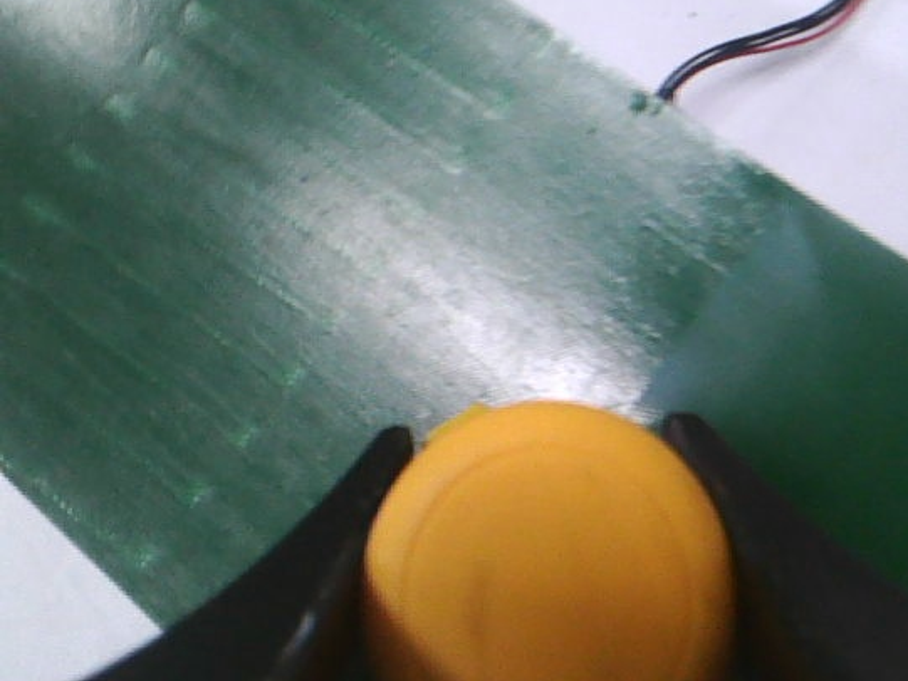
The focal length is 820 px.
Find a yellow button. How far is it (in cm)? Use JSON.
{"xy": [549, 547], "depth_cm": 8.2}
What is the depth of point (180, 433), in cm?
17.2
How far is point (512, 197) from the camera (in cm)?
17.5
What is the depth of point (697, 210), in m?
0.17
